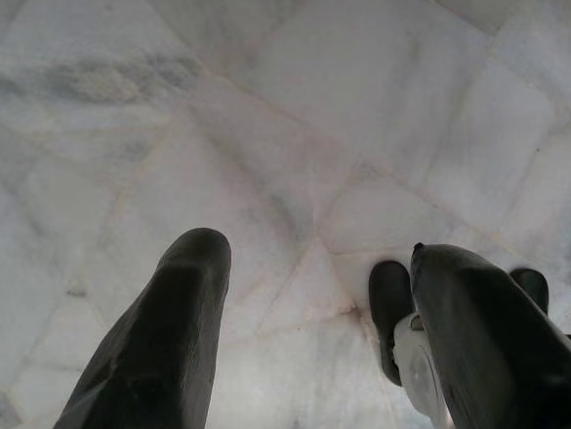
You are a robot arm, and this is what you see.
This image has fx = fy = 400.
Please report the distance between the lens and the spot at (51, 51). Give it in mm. That's 668 millimetres.
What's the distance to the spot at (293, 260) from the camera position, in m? Somewhere near 0.651 metres.
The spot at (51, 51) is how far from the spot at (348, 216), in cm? I'd say 57.5 centimetres.
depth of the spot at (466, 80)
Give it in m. Approximately 0.655 metres.
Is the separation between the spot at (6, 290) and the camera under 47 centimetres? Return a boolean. False
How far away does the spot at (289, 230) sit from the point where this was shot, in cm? Approximately 65.3 centimetres.
